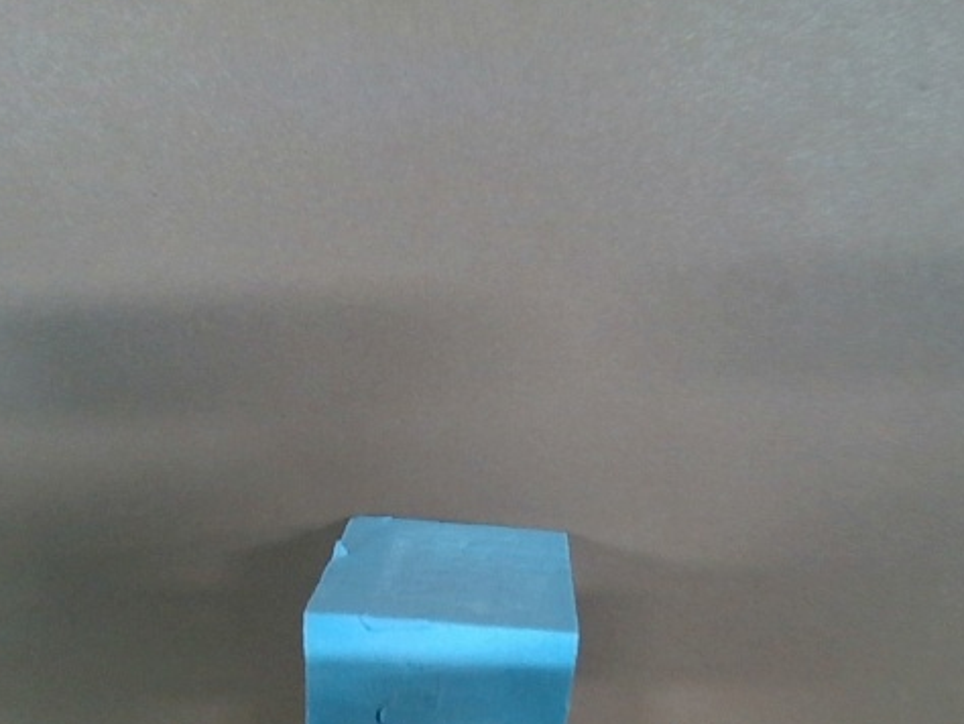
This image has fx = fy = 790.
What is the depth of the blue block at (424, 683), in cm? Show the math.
Actual span ≈ 5.3 cm
Endpoints: (305, 674), (570, 695)
Span in the image = √((570 − 305)² + (695 − 674)²) = 266 px
Depth = focal length × actual span ÷ span in the image = 790 × 5.3 ÷ 266 = 15.7 cm
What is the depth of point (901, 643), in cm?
22.5
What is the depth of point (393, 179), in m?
0.19
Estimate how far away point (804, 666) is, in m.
0.23
